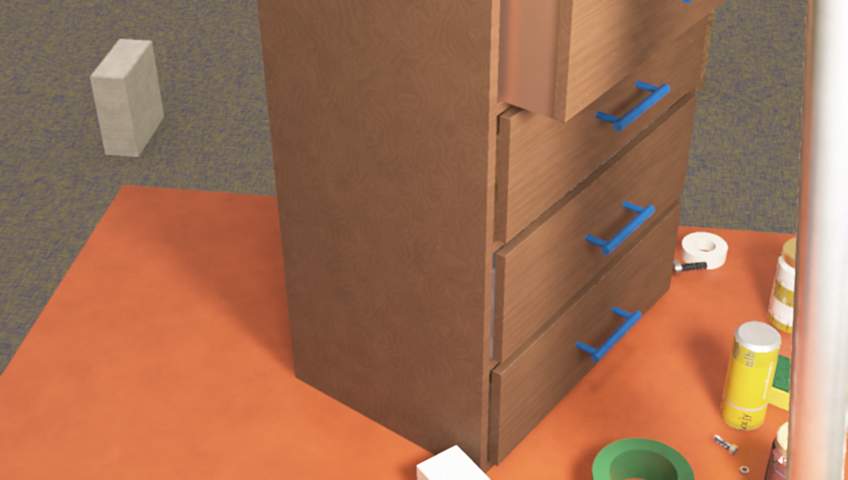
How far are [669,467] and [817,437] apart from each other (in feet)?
1.106

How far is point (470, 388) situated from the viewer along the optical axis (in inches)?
51.37

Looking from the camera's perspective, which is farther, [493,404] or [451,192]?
[493,404]

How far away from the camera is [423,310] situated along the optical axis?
1.290 m

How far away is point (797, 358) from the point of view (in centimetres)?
99.4

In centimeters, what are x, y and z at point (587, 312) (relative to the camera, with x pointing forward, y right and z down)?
(142.7, 19.7, 8.7)

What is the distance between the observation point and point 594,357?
55.75 inches

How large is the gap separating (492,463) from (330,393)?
23.5 cm

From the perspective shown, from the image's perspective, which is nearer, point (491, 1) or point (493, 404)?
point (491, 1)

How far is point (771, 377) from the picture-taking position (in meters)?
1.392

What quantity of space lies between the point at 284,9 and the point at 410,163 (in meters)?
0.201

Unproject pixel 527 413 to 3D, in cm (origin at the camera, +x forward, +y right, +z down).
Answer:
(138.9, 12.1, 20.3)

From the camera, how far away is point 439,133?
3.751 feet

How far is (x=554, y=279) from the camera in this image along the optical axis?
1.314 m

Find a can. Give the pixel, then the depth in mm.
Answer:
(750,375), 1381 mm

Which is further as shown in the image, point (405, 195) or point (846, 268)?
point (405, 195)

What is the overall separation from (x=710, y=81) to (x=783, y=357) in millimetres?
2530

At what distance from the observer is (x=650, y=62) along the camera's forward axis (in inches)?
51.68
